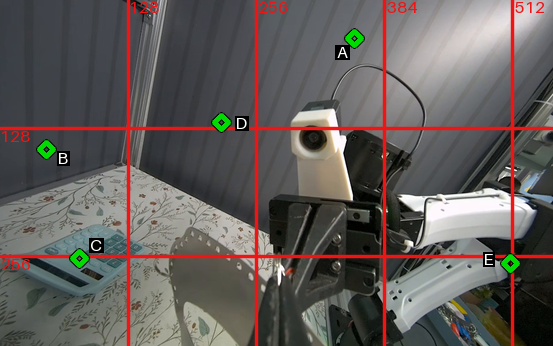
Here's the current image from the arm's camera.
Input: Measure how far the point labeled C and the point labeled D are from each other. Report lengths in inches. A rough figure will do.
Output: Around 17 inches
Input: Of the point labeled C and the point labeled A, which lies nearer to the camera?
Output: The point labeled C
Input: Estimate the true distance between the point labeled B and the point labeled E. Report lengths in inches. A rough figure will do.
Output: Around 36 inches
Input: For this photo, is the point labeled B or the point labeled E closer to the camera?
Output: The point labeled E
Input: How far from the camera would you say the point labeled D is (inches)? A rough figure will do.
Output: Around 25 inches
